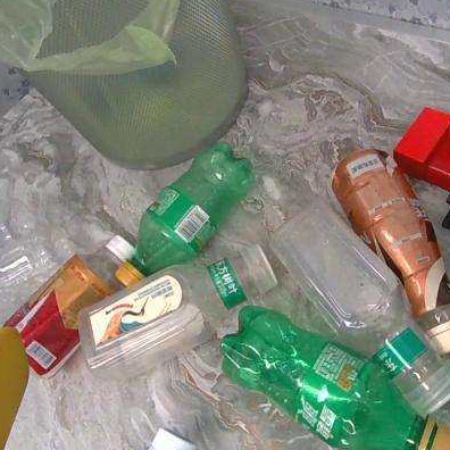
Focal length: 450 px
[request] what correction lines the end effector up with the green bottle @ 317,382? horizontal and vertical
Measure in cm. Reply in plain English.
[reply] It needs 5.0 cm to the right and 17.0 cm down.
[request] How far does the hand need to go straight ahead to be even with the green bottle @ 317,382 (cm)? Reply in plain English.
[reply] 13.3 cm or so.
